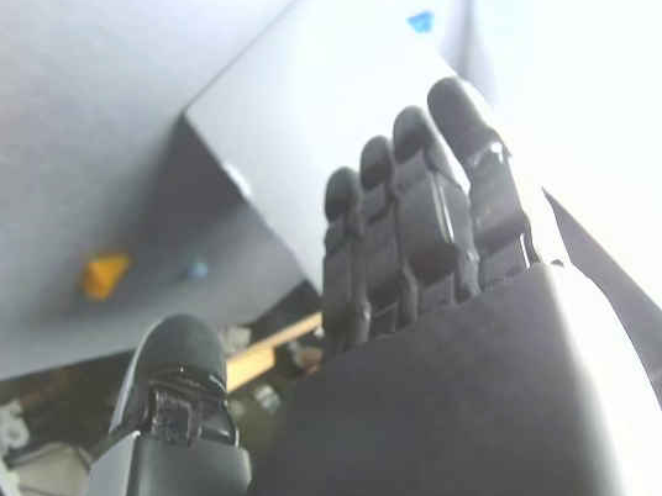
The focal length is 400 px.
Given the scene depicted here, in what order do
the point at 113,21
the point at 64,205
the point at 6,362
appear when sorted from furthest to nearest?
1. the point at 6,362
2. the point at 64,205
3. the point at 113,21

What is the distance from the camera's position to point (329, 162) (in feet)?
0.821

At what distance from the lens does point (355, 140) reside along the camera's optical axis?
0.247 m

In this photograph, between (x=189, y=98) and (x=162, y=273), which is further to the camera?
(x=162, y=273)

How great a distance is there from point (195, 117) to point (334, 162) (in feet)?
0.331

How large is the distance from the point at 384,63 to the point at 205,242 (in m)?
0.295

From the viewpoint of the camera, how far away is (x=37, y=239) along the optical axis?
29.9 centimetres

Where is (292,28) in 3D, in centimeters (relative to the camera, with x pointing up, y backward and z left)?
(13.8, -26.4, 2.4)

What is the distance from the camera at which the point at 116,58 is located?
225 millimetres

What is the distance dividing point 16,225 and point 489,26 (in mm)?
439

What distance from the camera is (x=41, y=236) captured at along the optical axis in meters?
0.299

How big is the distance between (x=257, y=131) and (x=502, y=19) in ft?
0.925

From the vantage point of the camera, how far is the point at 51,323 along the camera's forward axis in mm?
399

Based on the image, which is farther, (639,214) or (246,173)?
(639,214)

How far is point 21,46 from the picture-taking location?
19.2 cm

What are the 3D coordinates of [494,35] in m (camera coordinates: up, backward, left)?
(0.219, -0.413, -0.168)

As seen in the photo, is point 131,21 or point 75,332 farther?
point 75,332

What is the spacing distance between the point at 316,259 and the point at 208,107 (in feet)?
0.412

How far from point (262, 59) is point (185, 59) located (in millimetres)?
46

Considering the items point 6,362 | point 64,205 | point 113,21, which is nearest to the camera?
point 113,21

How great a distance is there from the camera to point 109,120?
0.837ft

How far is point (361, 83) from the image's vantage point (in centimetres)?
24.9

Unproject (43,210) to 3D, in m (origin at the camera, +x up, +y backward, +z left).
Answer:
(0.024, -0.281, 0.187)
